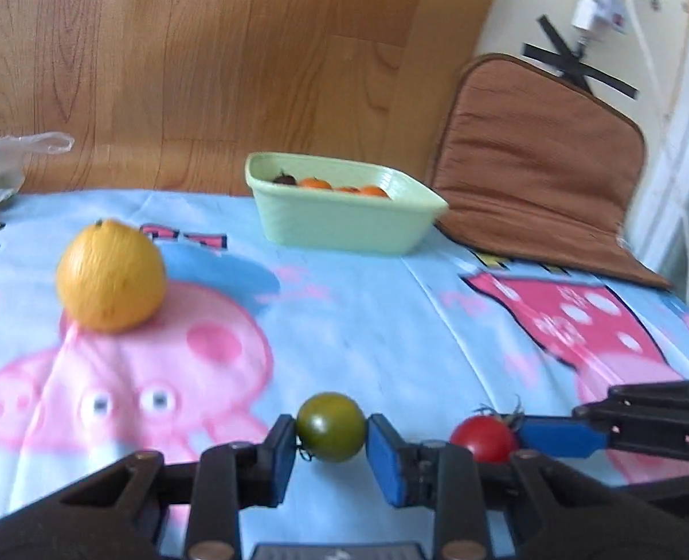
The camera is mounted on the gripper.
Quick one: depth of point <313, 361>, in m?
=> It's roughly 0.22 m from the lens.
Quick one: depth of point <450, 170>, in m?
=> It's roughly 0.52 m from the lens.
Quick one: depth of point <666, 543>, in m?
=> It's roughly 0.04 m from the lens.
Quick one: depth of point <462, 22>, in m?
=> It's roughly 0.42 m from the lens.
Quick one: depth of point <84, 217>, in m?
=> It's roughly 0.34 m from the lens.
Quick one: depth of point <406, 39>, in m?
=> It's roughly 0.43 m from the lens.
